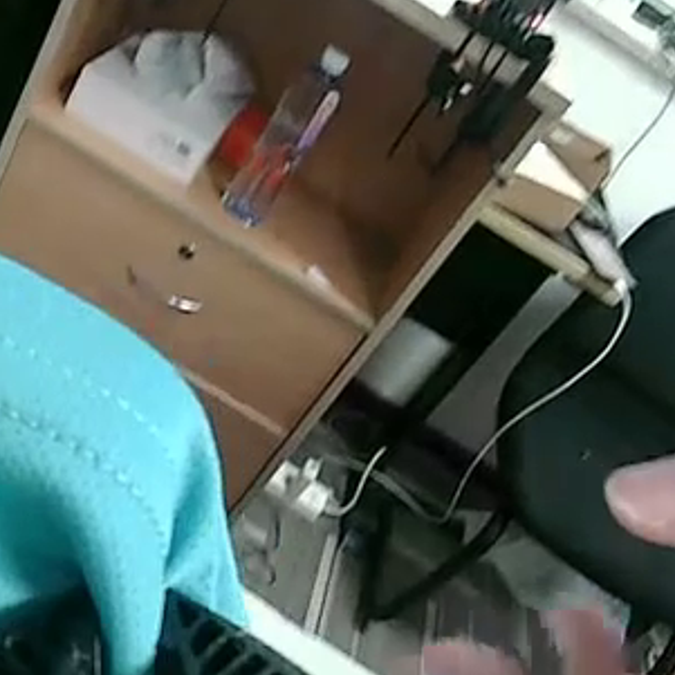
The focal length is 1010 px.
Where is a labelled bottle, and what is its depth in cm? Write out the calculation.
Pixel: (303, 108)
Endpoints: (234, 216), (343, 52)
Size in the image = √((343 − 234)² + (216 − 52)²) = 197 px
True size ≈ 24.2 cm
Distance from the camera = focal length × true size ÷ size in the image = 1010 × 24.2 ÷ 197 = 124.1 cm
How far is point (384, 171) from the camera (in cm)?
141.8
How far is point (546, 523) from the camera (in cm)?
156.6
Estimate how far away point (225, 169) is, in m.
1.402
